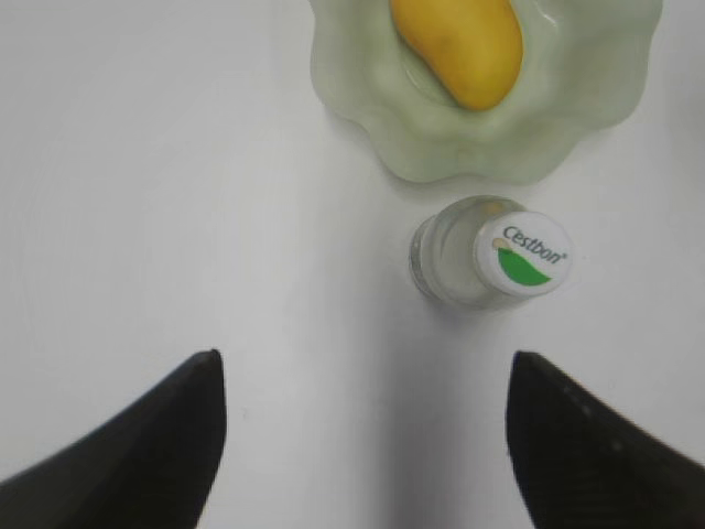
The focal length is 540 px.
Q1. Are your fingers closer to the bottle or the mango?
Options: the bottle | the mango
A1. the bottle

